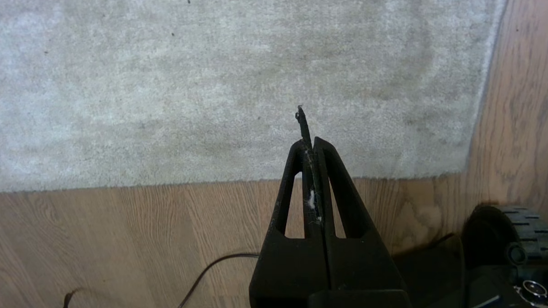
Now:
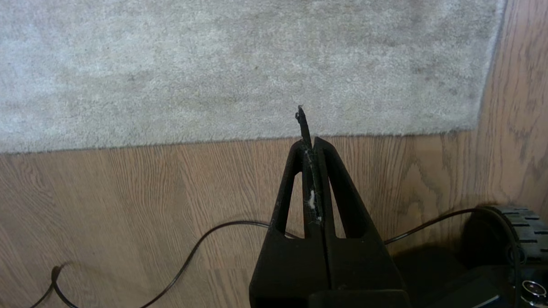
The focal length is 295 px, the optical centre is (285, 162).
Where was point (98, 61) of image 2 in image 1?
[111, 111]
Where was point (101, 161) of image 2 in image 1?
[112, 198]
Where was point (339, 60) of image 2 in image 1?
[336, 111]
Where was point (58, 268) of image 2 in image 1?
[70, 294]
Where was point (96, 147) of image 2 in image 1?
[108, 186]
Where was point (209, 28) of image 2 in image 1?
[215, 83]
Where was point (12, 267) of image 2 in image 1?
[25, 293]
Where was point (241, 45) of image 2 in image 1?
[245, 98]
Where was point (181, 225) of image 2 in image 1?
[188, 256]
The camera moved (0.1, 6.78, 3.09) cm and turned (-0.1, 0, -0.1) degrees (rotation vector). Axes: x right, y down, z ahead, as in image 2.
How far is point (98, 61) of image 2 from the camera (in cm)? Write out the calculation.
Match in image 1: (111, 111)
Lens distortion: small
Corrected for the turn = (111, 111) rotated by (0.1, 0, 0.1) degrees = (111, 110)
Shift in y = 110 - 61 = 49 px
Pixels from centre = 110 - 162 = -52 px
Depth = (focal length * move down - pixels from centre * move ahead) / shift = (295 * 6.78 - (-52) * 3.09) / 49 = (2000.1 - (-160.68)) / 49 = 2160.78 / 49 = 44.1 cm
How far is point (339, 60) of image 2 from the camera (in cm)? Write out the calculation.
Match in image 1: (336, 111)
Lens distortion: small
Corrected for the turn = (336, 111) rotated by (0.1, 0, 0.1) degrees = (336, 111)
Shift in y = 111 - 60 = 51 px
Pixels from centre = 111 - 162 = -51 px
Depth = (focal length * move down - pixels from centre * move ahead) / shift = (295 * 6.78 - (-51) * 3.09) / 51 = (2000.1 - (-157.59)) / 51 = 2157.69 / 51 = 42.3 cm
